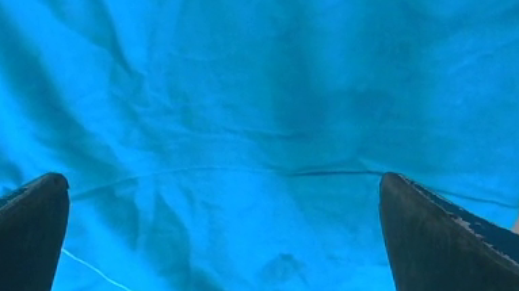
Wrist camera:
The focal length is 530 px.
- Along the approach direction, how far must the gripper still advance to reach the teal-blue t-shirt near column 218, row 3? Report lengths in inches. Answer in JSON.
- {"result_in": 2.7}
